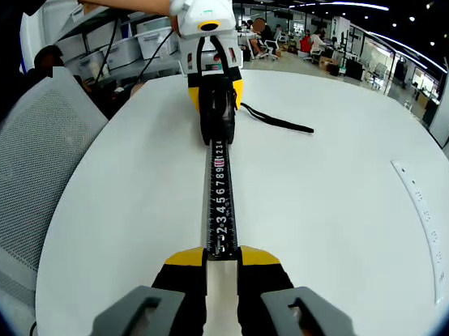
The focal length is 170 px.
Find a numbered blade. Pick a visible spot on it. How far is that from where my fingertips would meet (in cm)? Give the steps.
Where the fingertips would meet: pixel (229, 244), depth: about 12.5 cm
Numbered blade: pixel (222, 237), depth: about 12.5 cm
Forward = object depth - fingertip depth = 12.5 - 12.5 = 0.0 cm
Right of the fingertips: about -0.5 cm
Down from the fingertips: about -0.7 cm
Straight-line distance = sqrt(forward^2 + right^2 + down^2) = sqrt(0.0^2 + (-0.5)^2 + (-0.7)^2) = 0.9 cm
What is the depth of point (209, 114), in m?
0.209
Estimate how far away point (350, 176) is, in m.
0.189
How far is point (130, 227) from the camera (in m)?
0.155
